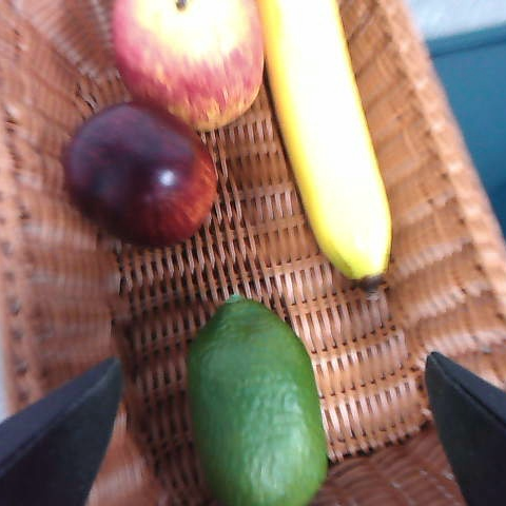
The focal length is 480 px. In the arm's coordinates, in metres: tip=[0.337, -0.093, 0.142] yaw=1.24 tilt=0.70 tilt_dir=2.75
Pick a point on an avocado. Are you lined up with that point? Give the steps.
Avocado: pixel (254, 407)
Where the gripper would land, going straight down: (271, 385)
Gap right in the picture: about -0.006 m
Gap up in the picture: about -0.007 m
Picture right, in the arm's axes = (cos(yaw), sin(yaw)) = (cos(1.24), sin(1.24)) = (0.325, 0.946)
Picture up, in the arm's axes = (-sin(yaw), cos(yaw)) = (-0.946, 0.325)
Move = gap right * picture right + gap up * picture up = -0.006 * (0.325, 0.946) + (-0.007) * (-0.946, 0.325) = (0.005, -0.008) m
Goal = tip + move = (0.337, -0.093) + (0.005, -0.008) = (0.342, -0.101) m
Distance to move = sqrt(0.005^2 + (-0.008)^2) = 0.009 m
Lined up (within 0.02 m)? 0.009 < 0.02, so yes
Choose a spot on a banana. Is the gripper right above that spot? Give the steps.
Banana: pixel (330, 136)
Where the gripper would land, going straight down: (271, 385)
Gap right in the picture: about 0.028 m
Gap up in the picture: about 0.112 m
Picture right, in the arm's axes = (cos(yaw), sin(yaw)) = (cos(1.24), sin(1.24)) = (0.325, 0.946)
Picture up, in the arm's axes = (-sin(yaw), cos(yaw)) = (-0.946, 0.325)
Move = gap right * picture right + gap up * picture up = 0.028 * (0.325, 0.946) + 0.112 * (-0.946, 0.325) = (-0.097, 0.063) m
Goal = tip + move = (0.337, -0.093) + (-0.097, 0.063) = (0.240, -0.030) m
Distance to move = sqrt((-0.097)^2 + 0.063^2) = 0.116 m
Lined up (within 0.02 m)? 0.116 >= 0.02, so no
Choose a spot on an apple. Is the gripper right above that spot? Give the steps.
Apple: pixel (188, 52)
Where the gripper would land, going straight down: (271, 385)
Gap right in the picture: about -0.035 m
Gap up in the picture: about 0.135 m
Picture right, in the arm's axes = (cos(yaw), sin(yaw)) = (cos(1.24), sin(1.24)) = (0.325, 0.946)
Picture up, in the arm's axes = (-sin(yaw), cos(yaw)) = (-0.946, 0.325)
Move = gap right * picture right + gap up * picture up = -0.035 * (0.325, 0.946) + 0.135 * (-0.946, 0.325) = (-0.139, 0.011) m
Goal = tip + move = (0.337, -0.093) + (-0.139, 0.011) = (0.198, -0.082) m
Distance to move = sqrt((-0.139)^2 + 0.011^2) = 0.139 m
Lined up (within 0.02 m)? 0.139 >= 0.02, so no
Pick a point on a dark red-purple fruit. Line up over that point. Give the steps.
Dark red-purple fruit: pixel (141, 172)
Where the gripper would land, going straight down: (271, 385)
Gap right in the picture: about -0.051 m
Gap up in the picture: about 0.082 m
Picture right, in the arm's axes = (cos(yaw), sin(yaw)) = (cos(1.24), sin(1.24)) = (0.325, 0.946)
Picture up, in the arm's axes = (-sin(yaw), cos(yaw)) = (-0.946, 0.325)
Move = gap right * picture right + gap up * picture up = -0.051 * (0.325, 0.946) + 0.082 * (-0.946, 0.325) = (-0.094, -0.022) m
Goal = tip + move = (0.337, -0.093) + (-0.094, -0.022) = (0.243, -0.115) m
Distance to move = sqrt((-0.094)^2 + (-0.022)^2) = 0.097 m
Lined up before moving (within 0.02 m)? 0.097 >= 0.02, so no
